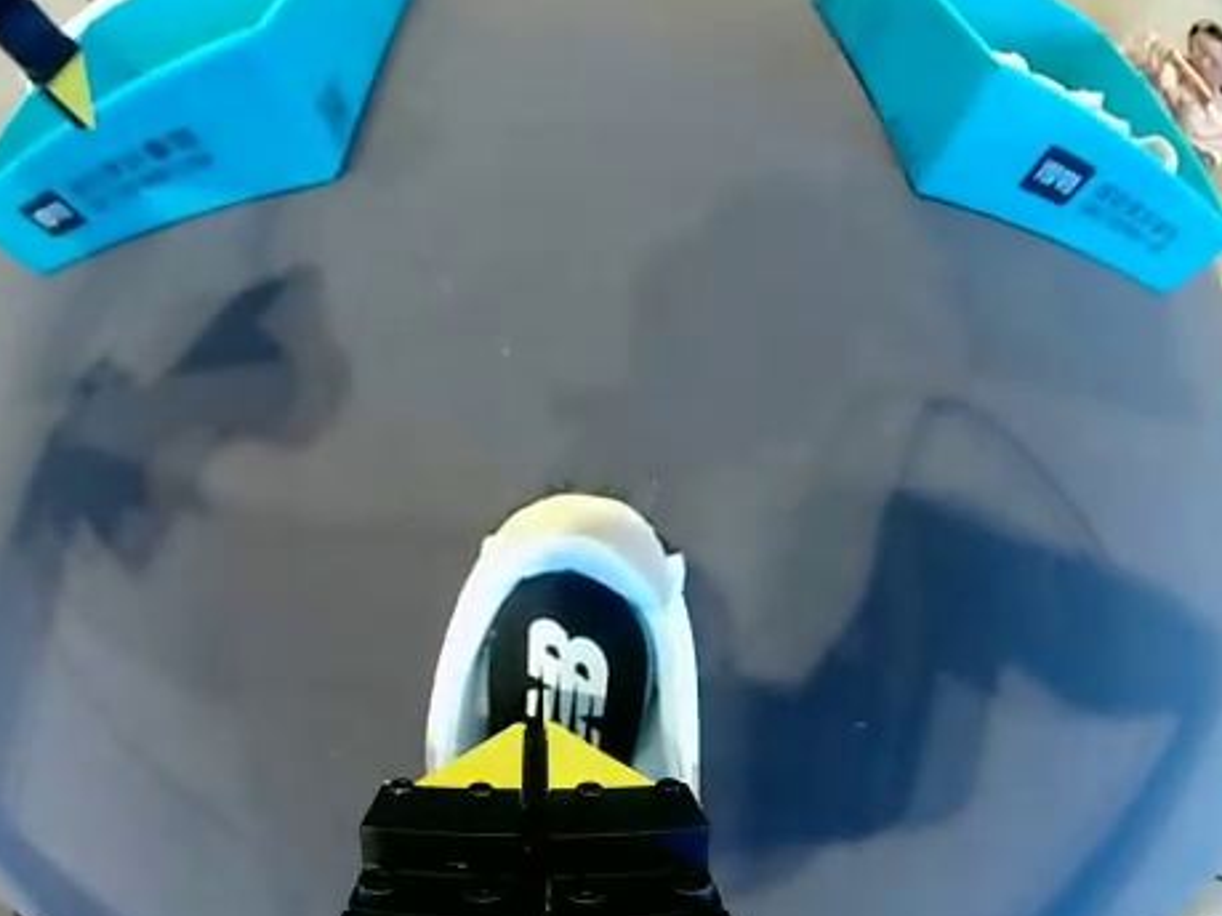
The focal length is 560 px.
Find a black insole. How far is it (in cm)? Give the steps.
Position in the image: (568, 645)
Edge pixels: (488, 644), (647, 676)
Size in the image = √((647 - 488)² + (676 - 644)²) = 162 px
Physical size ≈ 5.3 cm
Distance from the camera = focal length × physical size / size in the image = 560 × 5.3 / 162 = 18.3 cm
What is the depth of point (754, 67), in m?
0.309
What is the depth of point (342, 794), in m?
0.258
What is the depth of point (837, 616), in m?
0.250
